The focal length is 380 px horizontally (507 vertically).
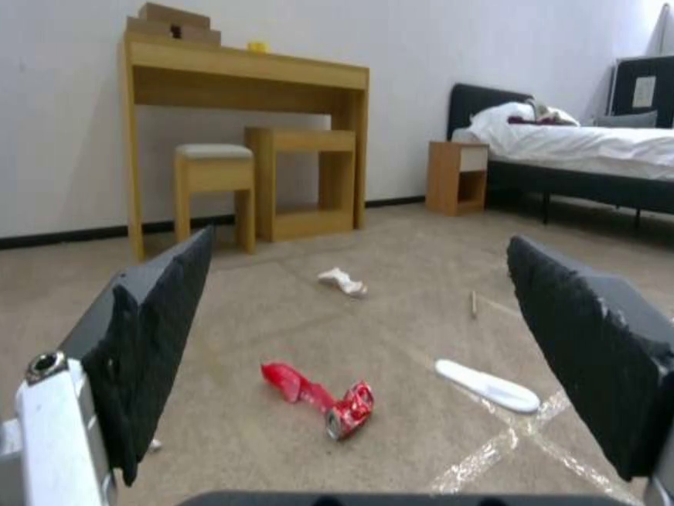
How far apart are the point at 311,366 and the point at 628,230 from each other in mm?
2757

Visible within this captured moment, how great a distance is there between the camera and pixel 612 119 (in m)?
4.89

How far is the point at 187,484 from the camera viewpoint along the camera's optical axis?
71.8 cm

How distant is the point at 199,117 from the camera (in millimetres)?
2224

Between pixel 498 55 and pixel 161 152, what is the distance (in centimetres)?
330.3

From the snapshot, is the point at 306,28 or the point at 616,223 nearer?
the point at 306,28

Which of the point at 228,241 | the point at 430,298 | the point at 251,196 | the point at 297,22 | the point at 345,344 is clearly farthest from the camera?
the point at 297,22

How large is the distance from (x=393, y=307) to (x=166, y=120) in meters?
1.55

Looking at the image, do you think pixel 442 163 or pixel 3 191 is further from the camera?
pixel 442 163

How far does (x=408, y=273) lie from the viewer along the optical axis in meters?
1.80

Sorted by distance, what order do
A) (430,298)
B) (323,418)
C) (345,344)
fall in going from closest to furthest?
1. (323,418)
2. (345,344)
3. (430,298)

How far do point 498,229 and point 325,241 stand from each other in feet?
4.19

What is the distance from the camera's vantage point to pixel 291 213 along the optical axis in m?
2.31

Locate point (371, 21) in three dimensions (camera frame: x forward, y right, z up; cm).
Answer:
(285.6, 26.1, 132.4)

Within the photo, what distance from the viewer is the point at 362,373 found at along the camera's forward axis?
107.3cm

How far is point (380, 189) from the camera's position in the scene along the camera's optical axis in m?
3.14

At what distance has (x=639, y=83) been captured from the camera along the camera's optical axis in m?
4.98

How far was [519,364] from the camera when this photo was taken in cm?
113.9

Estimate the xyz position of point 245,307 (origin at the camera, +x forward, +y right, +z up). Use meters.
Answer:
(1.402, -0.341, -0.151)

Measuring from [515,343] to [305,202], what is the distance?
5.833 feet

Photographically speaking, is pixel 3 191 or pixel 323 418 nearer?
pixel 323 418

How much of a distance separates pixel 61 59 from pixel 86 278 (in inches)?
34.52

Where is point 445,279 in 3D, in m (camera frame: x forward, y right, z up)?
(1.753, 0.500, -0.091)
